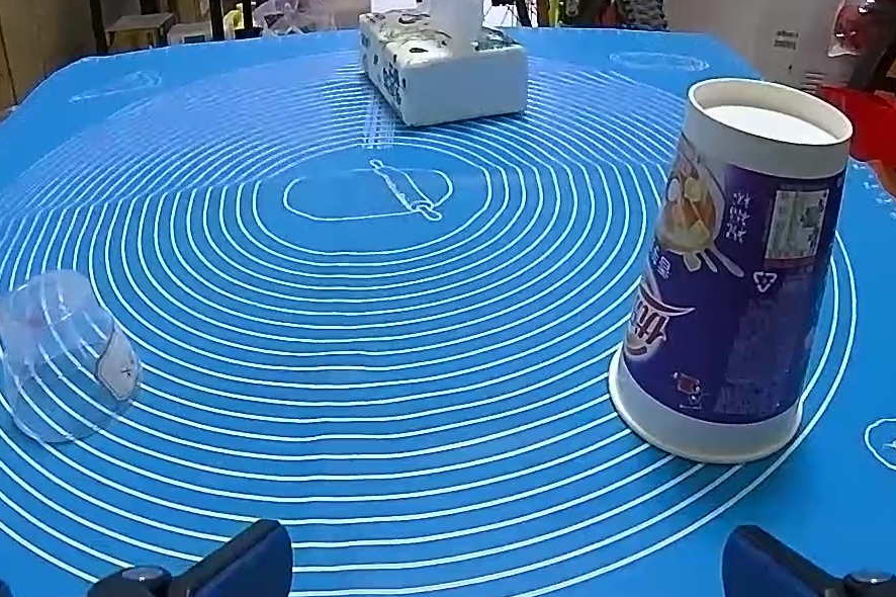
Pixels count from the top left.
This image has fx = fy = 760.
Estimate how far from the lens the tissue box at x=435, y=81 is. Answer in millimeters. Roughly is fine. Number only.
472

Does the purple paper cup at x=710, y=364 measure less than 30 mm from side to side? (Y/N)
N

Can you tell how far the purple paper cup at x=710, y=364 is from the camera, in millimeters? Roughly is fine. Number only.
252

